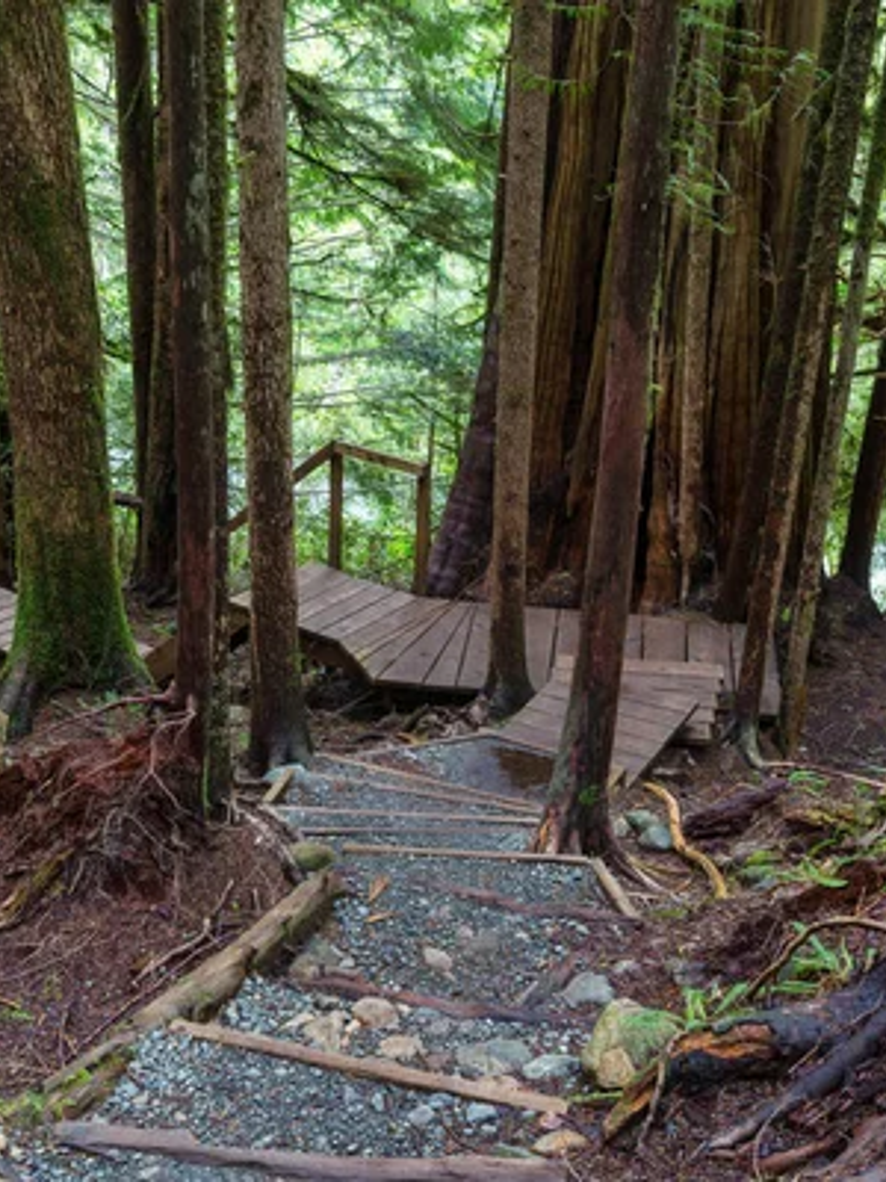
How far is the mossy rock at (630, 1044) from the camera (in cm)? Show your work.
Edge pixels: (663, 1010), (597, 1087)
Real size ≈ 28.0 cm
Size in the image = √((663 − 597)² + (1087 − 1010)²) = 101 px
Focal length ≈ 1090 px
Distance from the camera = focal length × real size ÷ size in the image = 1090 × 28.0 ÷ 101 = 302.2 cm
